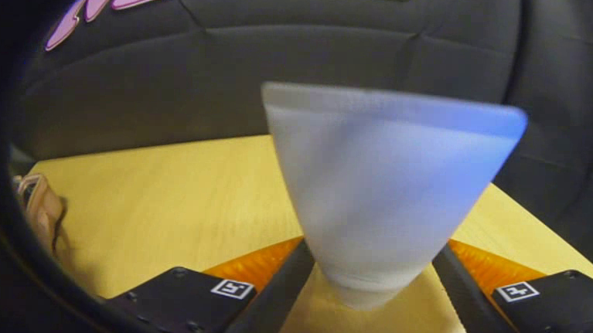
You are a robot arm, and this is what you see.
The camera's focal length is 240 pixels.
So how far away from us is point (524, 96) in this picture?
Answer:
313 millimetres
Distance from point (444, 75) to point (207, 128)?
Answer:
425 millimetres
Seen from the camera, which is farther off, point (444, 75) or point (443, 32)?
Answer:
point (444, 75)
what is distance of point (569, 168) to the camera
Answer:
239 millimetres
What's the z-distance of point (207, 128) from the camera?
Answer:
370 millimetres
